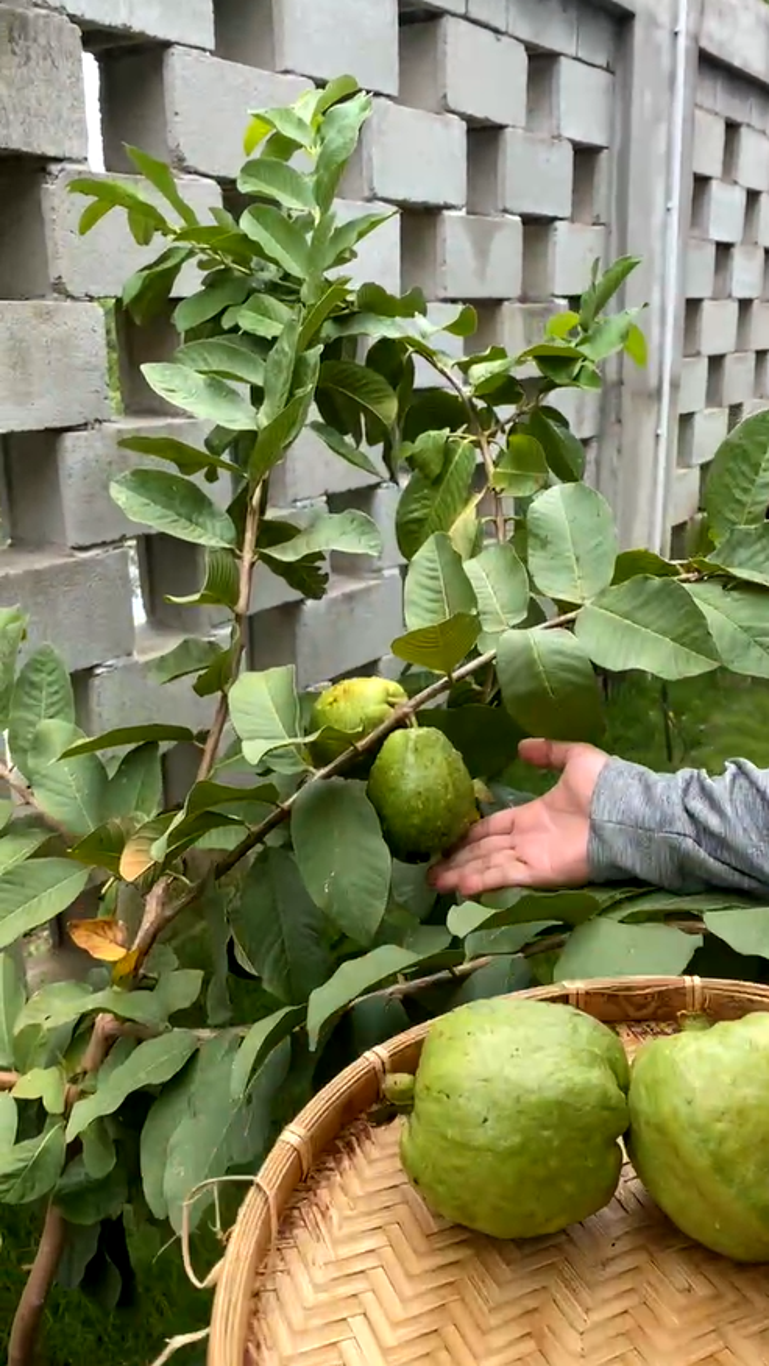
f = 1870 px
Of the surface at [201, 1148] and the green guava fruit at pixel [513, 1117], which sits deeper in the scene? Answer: The surface at [201, 1148] lies farther out.
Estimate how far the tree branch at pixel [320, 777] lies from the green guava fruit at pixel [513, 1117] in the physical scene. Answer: 28.6 cm or so.
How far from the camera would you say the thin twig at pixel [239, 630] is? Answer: 118.2 cm.
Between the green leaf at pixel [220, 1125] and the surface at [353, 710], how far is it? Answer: 26.2 cm
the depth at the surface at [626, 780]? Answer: Maybe 114.4 cm.
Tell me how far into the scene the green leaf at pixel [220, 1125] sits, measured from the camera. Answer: Estimated at 104.7 cm.
